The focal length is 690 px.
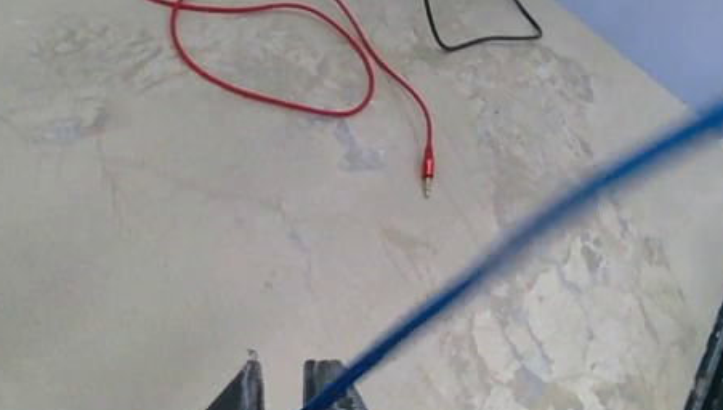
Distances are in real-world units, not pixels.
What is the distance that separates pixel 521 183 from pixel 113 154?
0.271 metres

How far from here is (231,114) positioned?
40.8cm

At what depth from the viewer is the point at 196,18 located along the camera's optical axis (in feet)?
1.469

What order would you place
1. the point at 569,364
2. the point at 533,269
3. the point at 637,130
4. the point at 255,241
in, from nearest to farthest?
the point at 255,241
the point at 569,364
the point at 533,269
the point at 637,130

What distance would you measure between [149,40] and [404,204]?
0.182 m

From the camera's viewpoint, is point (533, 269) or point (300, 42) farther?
point (300, 42)

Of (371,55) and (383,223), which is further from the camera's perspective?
(371,55)

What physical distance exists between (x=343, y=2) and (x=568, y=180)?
212 mm

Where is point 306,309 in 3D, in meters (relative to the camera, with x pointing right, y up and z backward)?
(-0.028, -0.053, -0.345)

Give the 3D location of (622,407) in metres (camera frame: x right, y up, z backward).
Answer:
(0.150, -0.117, -0.393)

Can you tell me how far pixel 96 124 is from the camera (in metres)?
0.363

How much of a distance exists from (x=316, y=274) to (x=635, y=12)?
0.484 m

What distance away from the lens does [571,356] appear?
0.401 meters

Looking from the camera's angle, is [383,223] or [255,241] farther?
[383,223]

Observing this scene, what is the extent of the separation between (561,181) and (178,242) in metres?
0.289

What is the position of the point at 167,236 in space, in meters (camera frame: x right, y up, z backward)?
(-0.097, -0.016, -0.338)

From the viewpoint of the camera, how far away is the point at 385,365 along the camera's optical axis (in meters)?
0.343

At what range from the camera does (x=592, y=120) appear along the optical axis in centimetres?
57.3

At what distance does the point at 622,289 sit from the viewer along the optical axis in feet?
1.503

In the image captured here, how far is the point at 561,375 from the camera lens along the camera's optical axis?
0.388m

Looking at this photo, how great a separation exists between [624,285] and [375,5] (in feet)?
0.907

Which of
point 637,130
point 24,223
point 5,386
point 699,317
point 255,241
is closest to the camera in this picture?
point 5,386

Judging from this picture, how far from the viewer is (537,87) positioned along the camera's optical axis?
571 mm
